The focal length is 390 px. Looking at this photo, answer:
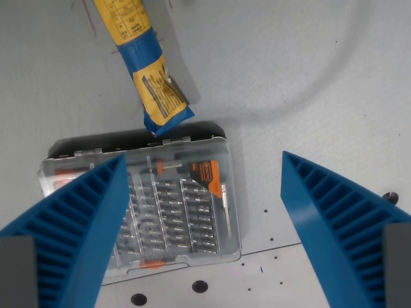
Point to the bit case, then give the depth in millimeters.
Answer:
(161,205), 362 millimeters

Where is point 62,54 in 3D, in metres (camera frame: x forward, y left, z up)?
(0.324, 0.120, 0.086)

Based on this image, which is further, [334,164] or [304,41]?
[334,164]

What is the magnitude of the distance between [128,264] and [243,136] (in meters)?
0.171

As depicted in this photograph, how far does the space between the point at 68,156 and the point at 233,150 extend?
14.9 centimetres

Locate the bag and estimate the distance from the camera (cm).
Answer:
(142, 64), 29.5 cm

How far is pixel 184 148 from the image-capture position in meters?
0.343

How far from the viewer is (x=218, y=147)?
34.1 cm

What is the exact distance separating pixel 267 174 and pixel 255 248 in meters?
0.088

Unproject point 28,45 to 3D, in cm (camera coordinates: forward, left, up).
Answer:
(32.0, 14.6, 9.3)

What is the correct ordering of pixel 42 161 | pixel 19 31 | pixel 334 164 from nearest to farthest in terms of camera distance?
pixel 19 31
pixel 42 161
pixel 334 164

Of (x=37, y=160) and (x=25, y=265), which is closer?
(x=25, y=265)

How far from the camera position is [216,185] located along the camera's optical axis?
13.76 inches

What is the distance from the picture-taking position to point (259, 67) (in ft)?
1.087

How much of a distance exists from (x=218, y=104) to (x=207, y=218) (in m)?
0.107

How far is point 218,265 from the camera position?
0.421m

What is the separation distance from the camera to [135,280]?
1.395 ft

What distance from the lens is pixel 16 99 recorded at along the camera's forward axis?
1.112 ft

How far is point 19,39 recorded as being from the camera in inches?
12.53
